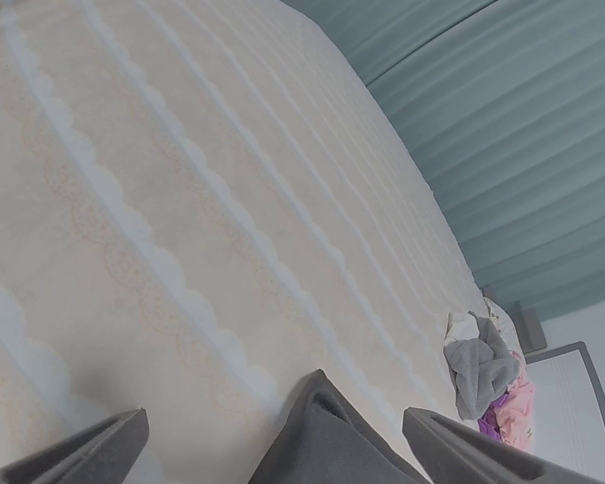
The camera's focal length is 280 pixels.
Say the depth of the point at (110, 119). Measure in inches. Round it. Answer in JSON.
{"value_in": 6}
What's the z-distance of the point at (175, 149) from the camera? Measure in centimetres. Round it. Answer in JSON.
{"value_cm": 18}
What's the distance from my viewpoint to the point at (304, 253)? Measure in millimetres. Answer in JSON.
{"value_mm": 241}
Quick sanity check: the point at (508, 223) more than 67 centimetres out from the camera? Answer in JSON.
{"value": true}
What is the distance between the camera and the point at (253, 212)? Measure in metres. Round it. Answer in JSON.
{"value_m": 0.21}
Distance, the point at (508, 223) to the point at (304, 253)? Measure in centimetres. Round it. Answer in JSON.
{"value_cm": 157}
